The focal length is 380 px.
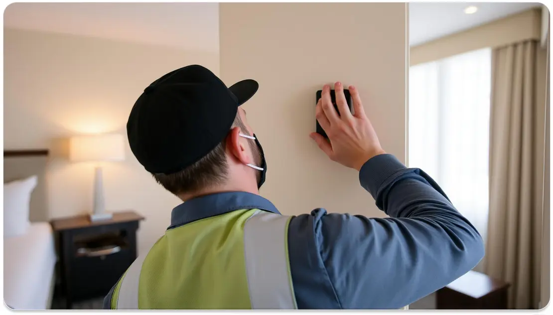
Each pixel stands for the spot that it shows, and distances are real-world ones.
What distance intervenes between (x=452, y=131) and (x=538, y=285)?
1.26m

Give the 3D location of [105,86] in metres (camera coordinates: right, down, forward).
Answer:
(-1.41, -0.58, 3.12)

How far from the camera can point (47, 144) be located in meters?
2.95

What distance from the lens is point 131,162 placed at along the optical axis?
329 cm

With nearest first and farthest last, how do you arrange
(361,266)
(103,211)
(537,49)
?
(361,266), (537,49), (103,211)

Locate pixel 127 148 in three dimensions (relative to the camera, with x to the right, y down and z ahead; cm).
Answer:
(-130, -8, 330)

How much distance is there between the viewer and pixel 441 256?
1.71 feet

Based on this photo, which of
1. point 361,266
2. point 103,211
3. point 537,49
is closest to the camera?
point 361,266

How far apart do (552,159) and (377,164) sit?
0.30 metres

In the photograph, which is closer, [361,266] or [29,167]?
[361,266]

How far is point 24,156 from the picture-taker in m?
2.82

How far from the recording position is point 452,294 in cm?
214

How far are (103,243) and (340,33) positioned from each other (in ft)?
9.16

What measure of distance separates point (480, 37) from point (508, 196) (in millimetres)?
1181

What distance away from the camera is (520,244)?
264 centimetres

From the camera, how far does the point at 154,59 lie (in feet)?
10.7

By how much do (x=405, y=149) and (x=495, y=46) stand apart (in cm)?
246

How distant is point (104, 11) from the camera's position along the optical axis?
7.89 feet

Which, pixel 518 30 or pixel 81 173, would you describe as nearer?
pixel 518 30

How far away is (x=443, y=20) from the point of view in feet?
8.64

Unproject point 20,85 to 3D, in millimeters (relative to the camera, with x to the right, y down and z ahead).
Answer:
(-1905, -535, 2820)

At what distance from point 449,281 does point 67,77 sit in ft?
10.4
